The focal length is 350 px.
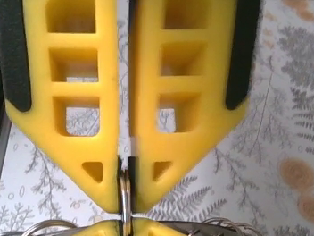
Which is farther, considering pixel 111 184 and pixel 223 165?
pixel 223 165

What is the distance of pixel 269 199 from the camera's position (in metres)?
0.377

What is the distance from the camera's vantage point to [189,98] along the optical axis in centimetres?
8.7

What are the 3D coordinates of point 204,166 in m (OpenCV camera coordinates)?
(0.051, 0.052, 0.393)

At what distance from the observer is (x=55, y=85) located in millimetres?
76

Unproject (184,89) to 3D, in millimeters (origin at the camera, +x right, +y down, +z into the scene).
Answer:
(6, -7, 82)

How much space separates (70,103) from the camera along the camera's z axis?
8.2cm

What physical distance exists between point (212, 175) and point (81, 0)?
13.04 inches

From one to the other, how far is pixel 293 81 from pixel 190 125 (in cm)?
45.3

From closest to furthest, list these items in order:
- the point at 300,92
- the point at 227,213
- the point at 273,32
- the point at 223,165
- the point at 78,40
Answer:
the point at 78,40, the point at 227,213, the point at 223,165, the point at 300,92, the point at 273,32

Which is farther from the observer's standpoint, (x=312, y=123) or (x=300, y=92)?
(x=300, y=92)

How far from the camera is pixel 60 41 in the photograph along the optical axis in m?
0.074

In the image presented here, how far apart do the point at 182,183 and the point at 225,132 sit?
11.65 inches

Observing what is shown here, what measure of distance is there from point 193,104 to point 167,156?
0.046 ft

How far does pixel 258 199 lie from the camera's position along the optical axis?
1.231 ft

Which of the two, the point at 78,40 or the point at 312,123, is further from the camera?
the point at 312,123

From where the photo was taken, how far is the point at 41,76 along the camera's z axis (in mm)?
75

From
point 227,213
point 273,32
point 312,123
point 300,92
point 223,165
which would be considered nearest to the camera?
point 227,213

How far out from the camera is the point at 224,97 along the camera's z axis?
84 mm

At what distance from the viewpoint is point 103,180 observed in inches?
3.33

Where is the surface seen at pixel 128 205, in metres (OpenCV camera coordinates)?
(-0.007, 0.021, 0.086)

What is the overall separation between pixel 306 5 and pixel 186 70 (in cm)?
63.1
